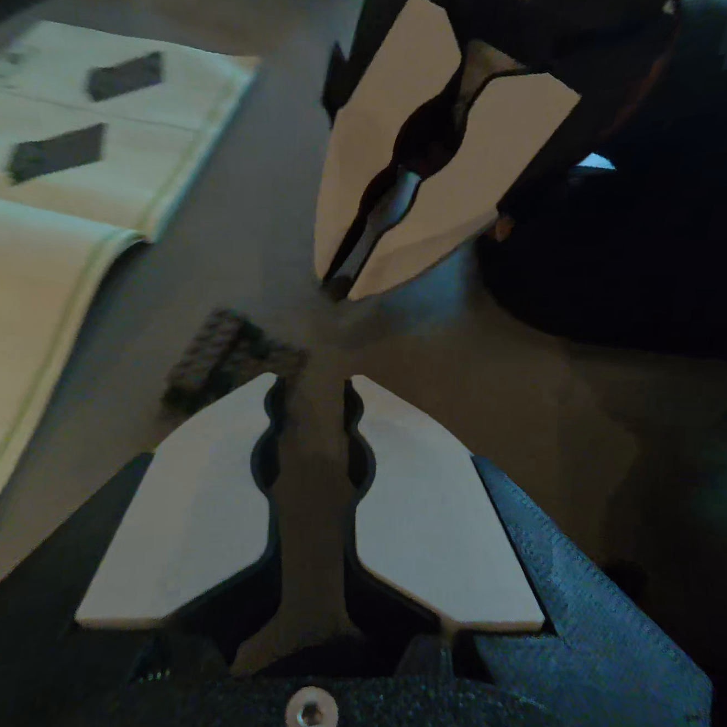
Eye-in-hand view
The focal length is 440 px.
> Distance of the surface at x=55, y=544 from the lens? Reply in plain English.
The surface at x=55, y=544 has a depth from the camera of 2.6 inches.
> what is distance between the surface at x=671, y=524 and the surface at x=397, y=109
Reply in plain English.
The vector from the surface at x=671, y=524 to the surface at x=397, y=109 has a length of 7.9 inches.
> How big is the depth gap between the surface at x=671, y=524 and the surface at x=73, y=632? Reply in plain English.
The depth of the surface at x=671, y=524 exceeds that of the surface at x=73, y=632 by 5.8 inches.
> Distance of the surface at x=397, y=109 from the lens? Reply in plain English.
Relative to the camera, the surface at x=397, y=109 sits at a depth of 6.3 inches.
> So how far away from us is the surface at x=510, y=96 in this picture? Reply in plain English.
The camera sees the surface at x=510, y=96 at a depth of 6.2 inches.
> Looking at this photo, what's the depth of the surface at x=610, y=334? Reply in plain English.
From where the picture was taken, the surface at x=610, y=334 is about 9.9 inches away.
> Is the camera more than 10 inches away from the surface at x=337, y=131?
no
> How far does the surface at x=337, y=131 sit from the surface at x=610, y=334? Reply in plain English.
The real-world distance between the surface at x=610, y=334 and the surface at x=337, y=131 is approximately 6.9 inches.
